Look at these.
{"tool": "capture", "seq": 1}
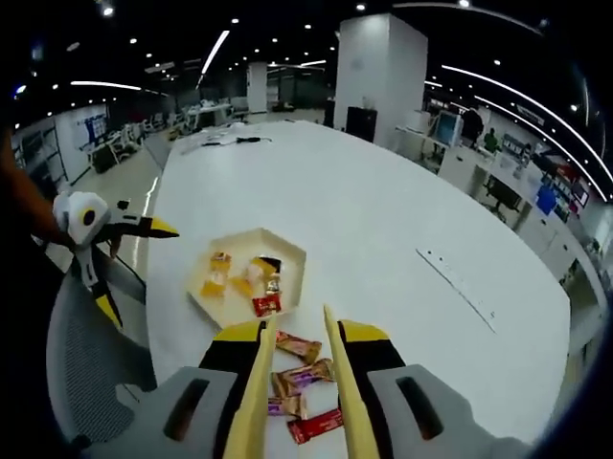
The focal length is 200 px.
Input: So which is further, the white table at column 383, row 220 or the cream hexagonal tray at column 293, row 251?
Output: white table
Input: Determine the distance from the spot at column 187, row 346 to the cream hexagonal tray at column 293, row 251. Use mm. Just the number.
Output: 255
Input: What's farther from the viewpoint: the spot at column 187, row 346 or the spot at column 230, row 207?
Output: spot at column 230, row 207
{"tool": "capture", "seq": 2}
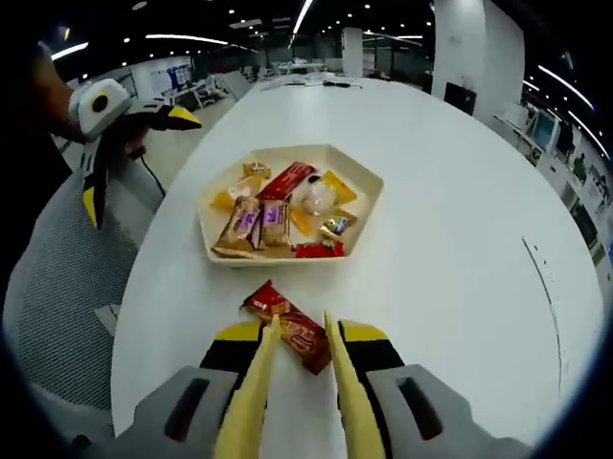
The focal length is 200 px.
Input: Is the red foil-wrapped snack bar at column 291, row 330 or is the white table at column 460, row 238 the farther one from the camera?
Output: white table
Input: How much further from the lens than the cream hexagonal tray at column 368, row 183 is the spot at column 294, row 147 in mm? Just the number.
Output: 51
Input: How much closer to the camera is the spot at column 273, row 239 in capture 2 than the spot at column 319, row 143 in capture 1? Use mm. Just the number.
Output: 852
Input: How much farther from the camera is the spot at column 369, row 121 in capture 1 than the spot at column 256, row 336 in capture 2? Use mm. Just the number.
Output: 2216
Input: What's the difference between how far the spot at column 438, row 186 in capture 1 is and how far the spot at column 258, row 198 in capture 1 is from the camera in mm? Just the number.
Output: 163
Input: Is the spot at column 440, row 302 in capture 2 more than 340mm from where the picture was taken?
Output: No.
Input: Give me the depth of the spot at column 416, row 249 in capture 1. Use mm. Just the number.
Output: 429
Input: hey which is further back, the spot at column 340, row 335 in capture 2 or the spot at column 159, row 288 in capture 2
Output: spot at column 159, row 288 in capture 2
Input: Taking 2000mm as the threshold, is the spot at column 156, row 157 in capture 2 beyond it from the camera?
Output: Yes.
